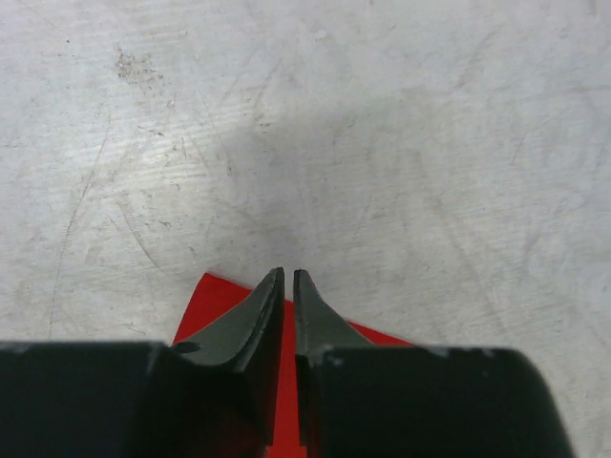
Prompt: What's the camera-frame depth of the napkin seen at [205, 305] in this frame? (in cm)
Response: The depth of the napkin seen at [205, 305] is 18.0 cm.

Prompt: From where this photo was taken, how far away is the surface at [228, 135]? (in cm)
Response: Relative to the camera, the surface at [228, 135] sits at a depth of 16.7 cm.

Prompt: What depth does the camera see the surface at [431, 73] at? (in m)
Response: The surface at [431, 73] appears at a camera distance of 0.176 m.

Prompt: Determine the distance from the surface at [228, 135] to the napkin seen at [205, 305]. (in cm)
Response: The distance separating the surface at [228, 135] and the napkin seen at [205, 305] is roughly 8.0 cm.

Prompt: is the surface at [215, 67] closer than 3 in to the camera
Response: No.

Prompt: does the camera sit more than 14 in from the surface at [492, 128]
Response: No.

